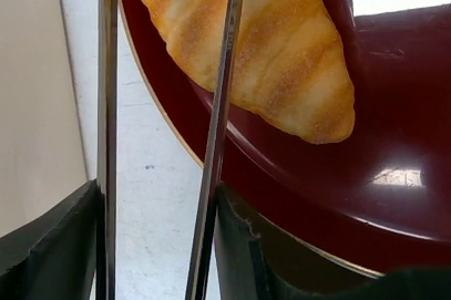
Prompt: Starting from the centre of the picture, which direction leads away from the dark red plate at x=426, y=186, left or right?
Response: Left.

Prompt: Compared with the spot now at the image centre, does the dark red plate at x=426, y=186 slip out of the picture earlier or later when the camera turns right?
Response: Later.

